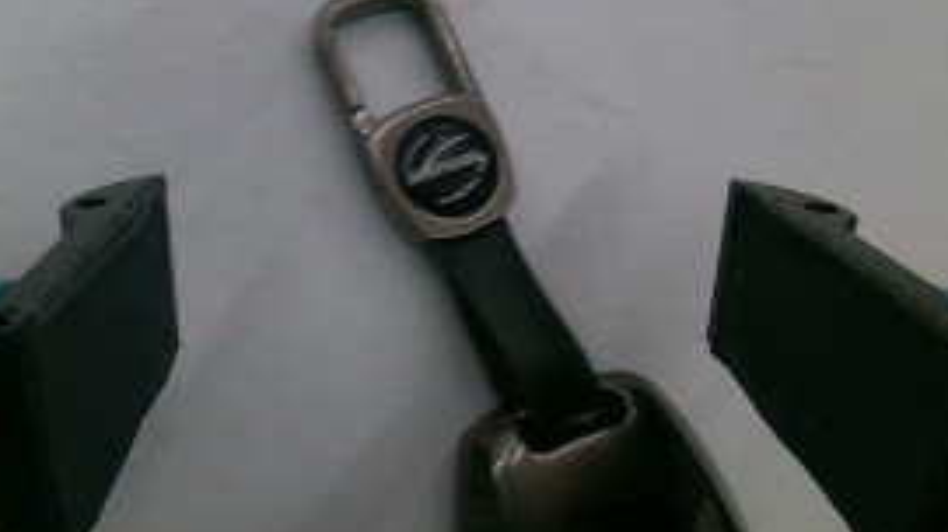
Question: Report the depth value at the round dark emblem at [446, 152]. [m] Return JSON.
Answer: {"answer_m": 0.12}

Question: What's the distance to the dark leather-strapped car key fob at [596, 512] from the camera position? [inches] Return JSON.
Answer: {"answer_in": 4}

